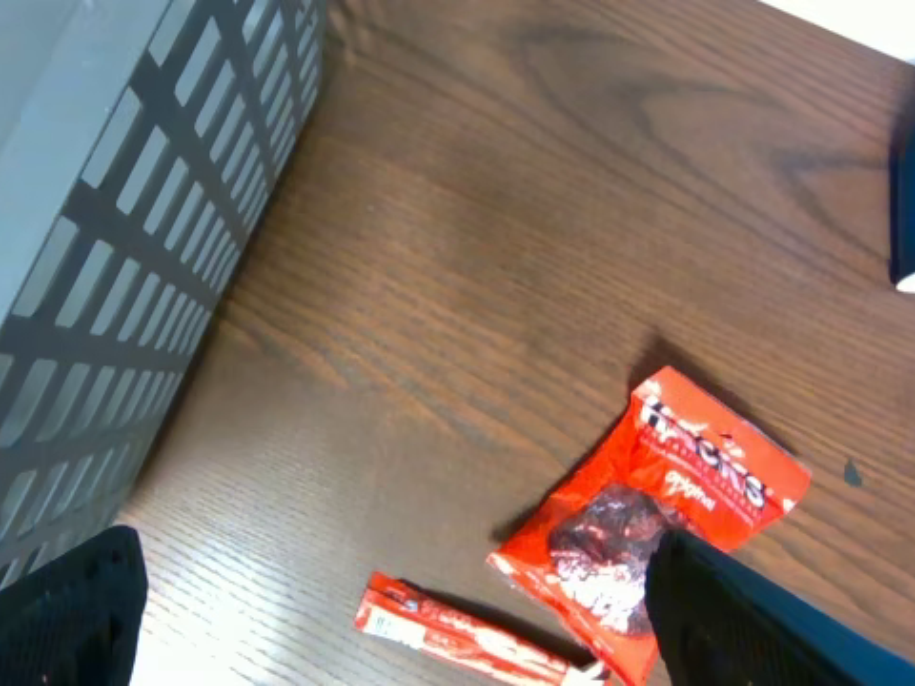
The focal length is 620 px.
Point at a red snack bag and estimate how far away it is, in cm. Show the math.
Pixel: (685, 467)
Endpoints: (564, 621), (738, 418)
Size in the image = sqrt((738 - 564)^2 + (621 - 418)^2) = 267 px
Physical size: about 15.3 cm
Depth = focal length * physical size / size in the image = 620 * 15.3 / 267 = 35.5 cm
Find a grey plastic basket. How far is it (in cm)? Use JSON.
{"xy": [33, 210], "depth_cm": 11.9}
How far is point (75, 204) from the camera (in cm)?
14.8
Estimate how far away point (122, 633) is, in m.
0.094
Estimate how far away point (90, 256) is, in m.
0.168
